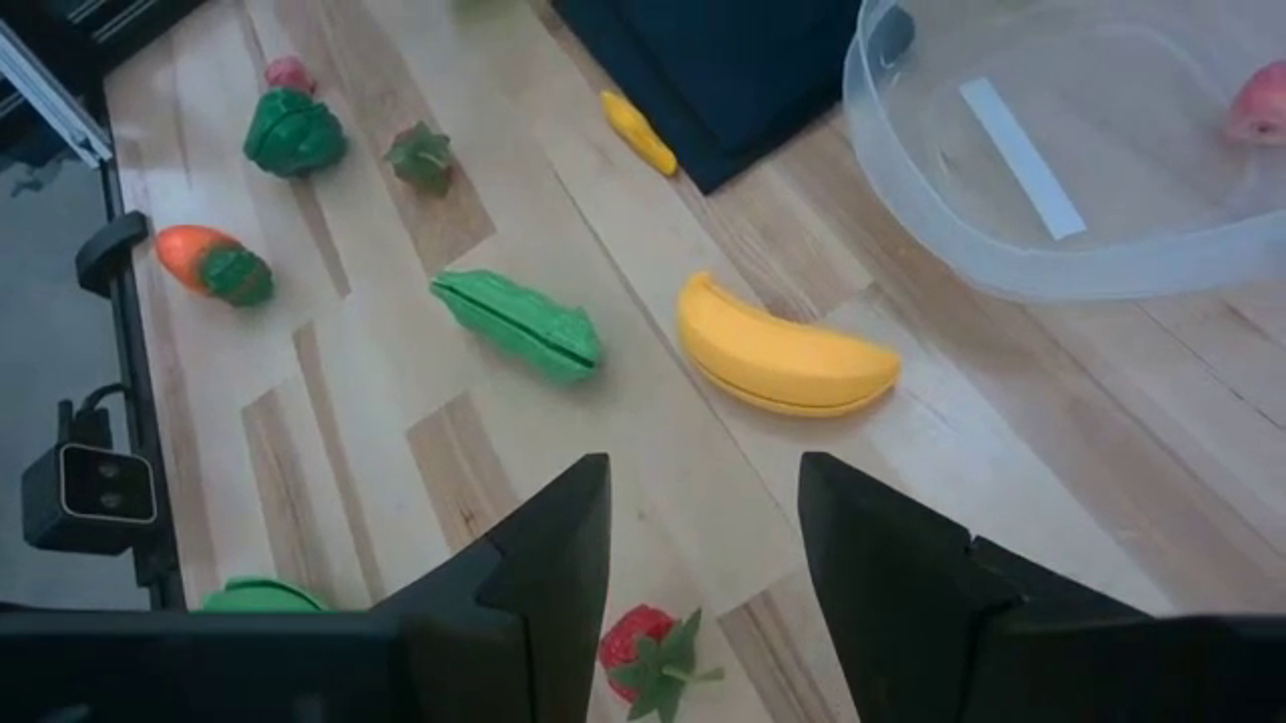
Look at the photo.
Would pushing the yellow banana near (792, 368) away from the green pea pod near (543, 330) send it rightward in this image?
[A] yes [B] no
[A] yes
In the camera view, does sliding the green pea pod away from the yellow banana mean moving it right or left?
[A] left [B] right
[A] left
